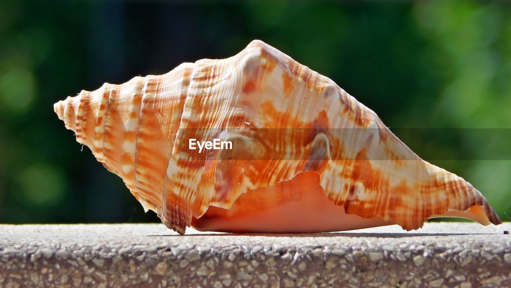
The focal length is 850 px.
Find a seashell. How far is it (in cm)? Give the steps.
Position in the image: (268, 151)
Edges: (54, 108), (498, 219)
Size in the image = sqrt((498 - 54)^2 + (219 - 108)^2) = 458 px
Physical size ≈ 13.8 cm
Depth = focal length * physical size / size in the image = 850 * 13.8 / 458 = 25.6 cm
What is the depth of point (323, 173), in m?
0.248
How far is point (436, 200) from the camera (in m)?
0.254
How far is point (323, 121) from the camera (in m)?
0.253
